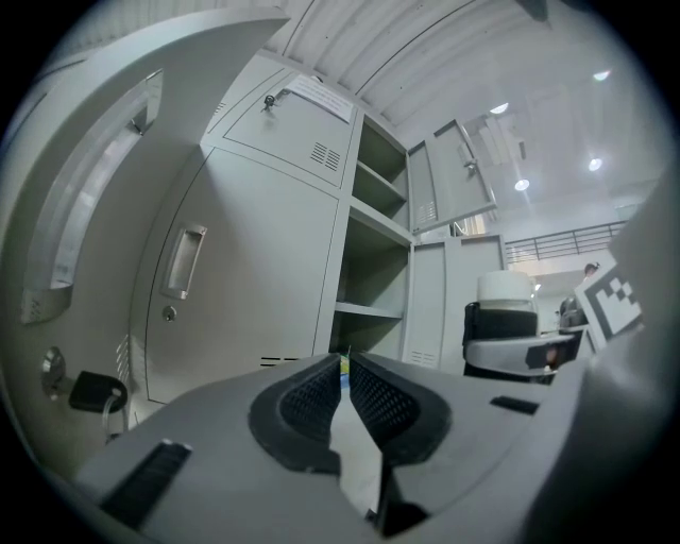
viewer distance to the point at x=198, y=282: 17.4 cm.
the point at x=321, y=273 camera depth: 28.2 cm.
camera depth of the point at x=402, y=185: 59.5 cm.
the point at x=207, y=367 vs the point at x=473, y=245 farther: The point at x=473, y=245.
